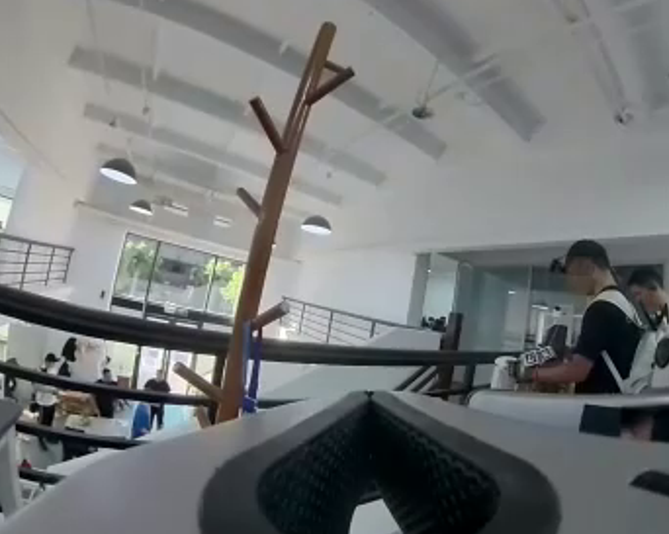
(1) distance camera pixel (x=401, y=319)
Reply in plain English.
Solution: Its depth is about 16.3 feet.
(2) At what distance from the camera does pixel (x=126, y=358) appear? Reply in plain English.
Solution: It's about 19.9 feet away.
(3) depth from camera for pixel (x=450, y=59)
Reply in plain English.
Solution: Looks like 7.5 feet.
